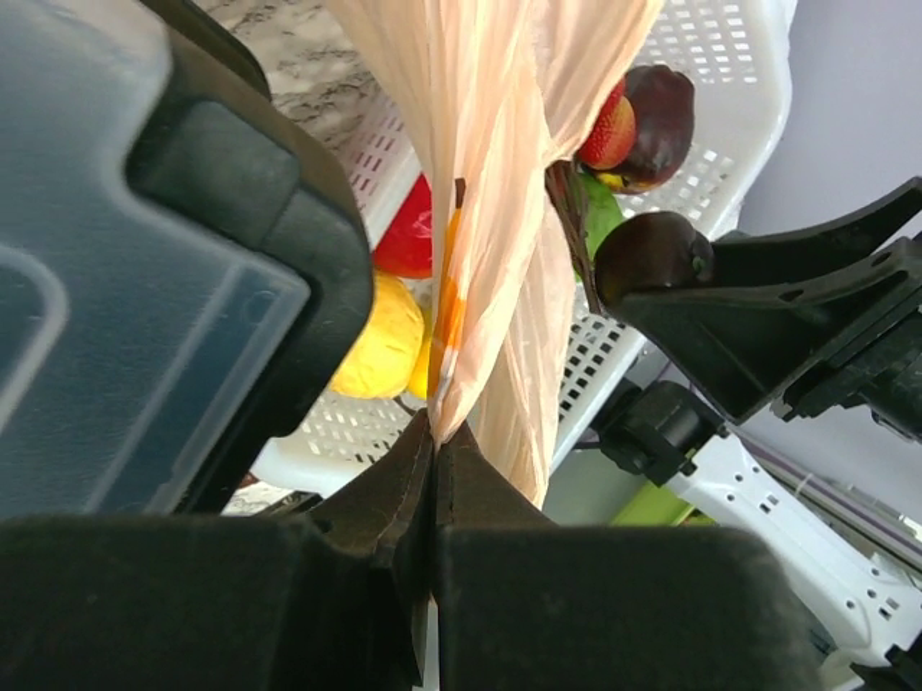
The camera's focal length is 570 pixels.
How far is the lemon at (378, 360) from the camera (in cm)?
31.2
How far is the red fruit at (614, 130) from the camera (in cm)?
31.6
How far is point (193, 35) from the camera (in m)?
0.131
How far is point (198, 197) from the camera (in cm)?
7.5
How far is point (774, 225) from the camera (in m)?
0.670
